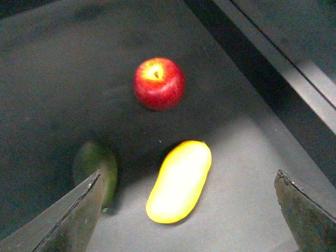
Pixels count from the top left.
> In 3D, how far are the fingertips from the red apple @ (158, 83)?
22.3 centimeters
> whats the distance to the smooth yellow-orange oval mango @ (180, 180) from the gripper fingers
16.6 centimeters
